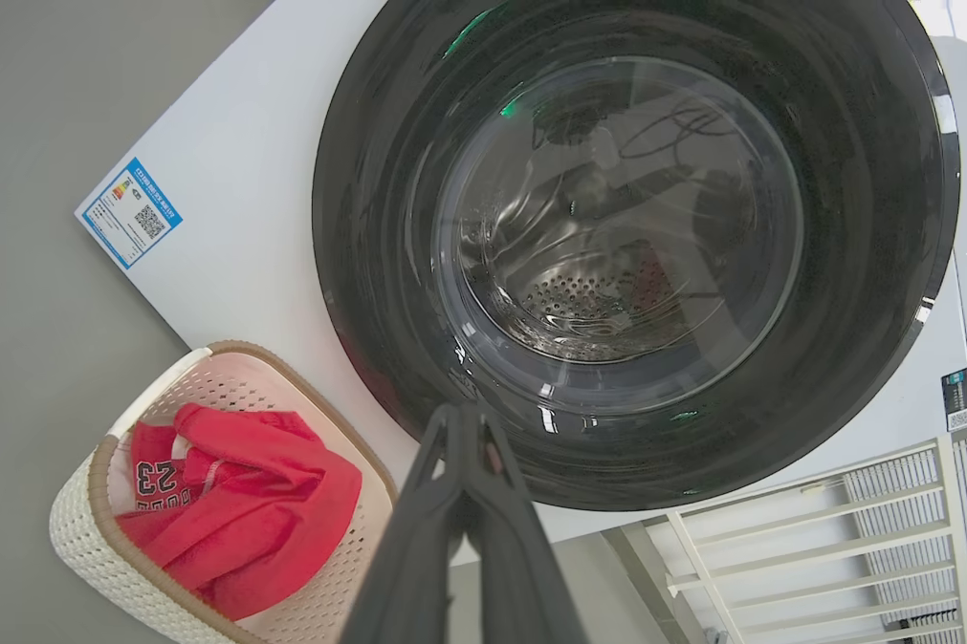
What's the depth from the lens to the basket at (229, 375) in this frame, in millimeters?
Roughly 439 mm from the viewpoint.

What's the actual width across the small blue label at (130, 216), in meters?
Around 0.067 m, I'd say.

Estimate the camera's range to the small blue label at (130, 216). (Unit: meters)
Around 0.435 m.

